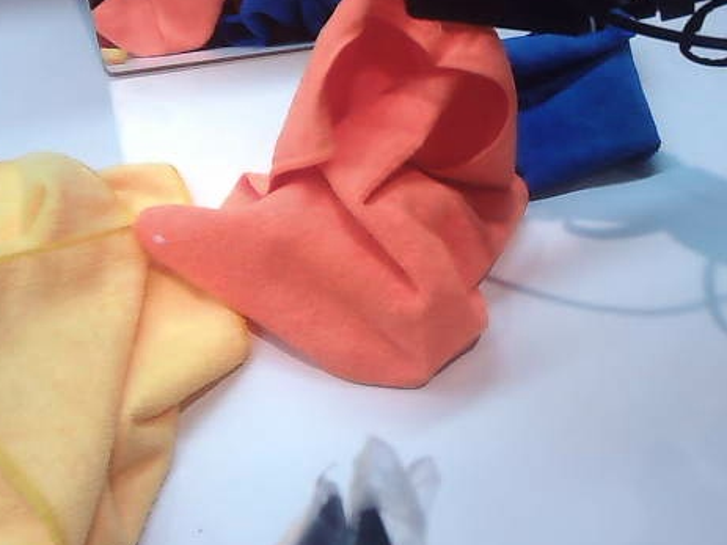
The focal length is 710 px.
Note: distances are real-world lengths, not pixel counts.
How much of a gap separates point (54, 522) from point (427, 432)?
15.3 cm

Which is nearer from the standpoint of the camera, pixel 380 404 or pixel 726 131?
pixel 380 404

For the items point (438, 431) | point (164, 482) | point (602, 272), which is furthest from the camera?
point (602, 272)

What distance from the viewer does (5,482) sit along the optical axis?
27.3 centimetres

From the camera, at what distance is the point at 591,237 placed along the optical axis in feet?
1.356

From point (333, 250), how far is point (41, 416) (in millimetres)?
129

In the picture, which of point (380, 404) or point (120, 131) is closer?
point (380, 404)

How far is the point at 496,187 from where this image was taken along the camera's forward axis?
1.283 feet

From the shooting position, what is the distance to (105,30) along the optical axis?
1.487ft

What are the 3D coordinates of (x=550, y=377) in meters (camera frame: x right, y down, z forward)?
(0.093, 0.052, 0.351)

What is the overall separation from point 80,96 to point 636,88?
35.9 cm

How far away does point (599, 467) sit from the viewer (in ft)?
1.061

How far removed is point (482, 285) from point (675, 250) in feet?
0.411

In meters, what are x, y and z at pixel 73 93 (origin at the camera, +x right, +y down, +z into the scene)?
(-0.179, -0.111, 0.453)

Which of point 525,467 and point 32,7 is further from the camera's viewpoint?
point 32,7

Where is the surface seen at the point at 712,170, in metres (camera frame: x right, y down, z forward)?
(0.234, -0.068, 0.462)

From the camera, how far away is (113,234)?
353mm

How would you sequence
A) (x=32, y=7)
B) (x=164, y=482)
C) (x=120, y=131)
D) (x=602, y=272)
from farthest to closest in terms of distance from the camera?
(x=32, y=7), (x=120, y=131), (x=602, y=272), (x=164, y=482)

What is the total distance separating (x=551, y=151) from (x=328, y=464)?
24.2 cm

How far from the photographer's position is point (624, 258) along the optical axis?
1.330ft

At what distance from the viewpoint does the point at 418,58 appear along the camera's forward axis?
33.1 centimetres

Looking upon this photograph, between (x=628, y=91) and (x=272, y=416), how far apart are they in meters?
0.316

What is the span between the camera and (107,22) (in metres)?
0.451
